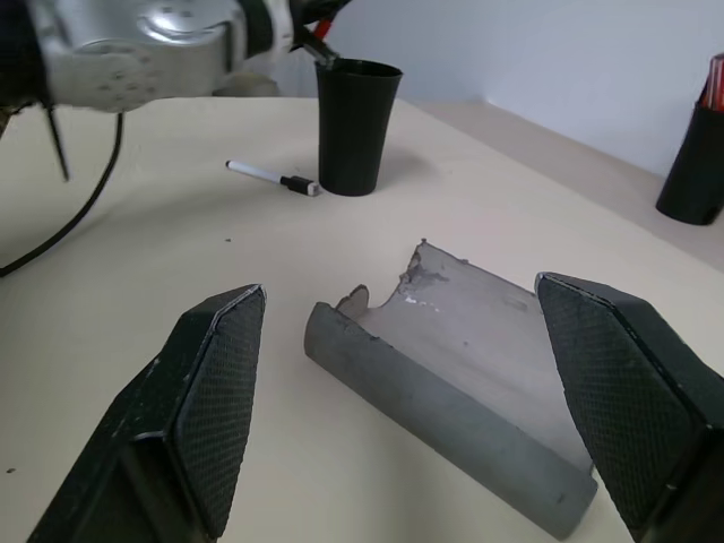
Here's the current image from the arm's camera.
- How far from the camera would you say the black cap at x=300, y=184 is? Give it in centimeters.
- 43.7 centimeters
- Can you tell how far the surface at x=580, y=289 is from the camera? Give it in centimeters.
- 8.4 centimeters
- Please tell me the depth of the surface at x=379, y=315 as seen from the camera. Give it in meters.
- 0.301 meters
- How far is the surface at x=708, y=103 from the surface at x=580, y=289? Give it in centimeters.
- 51.9 centimeters
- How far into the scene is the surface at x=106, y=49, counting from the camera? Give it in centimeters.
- 24.6 centimeters
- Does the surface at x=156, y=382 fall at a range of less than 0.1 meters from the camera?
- yes
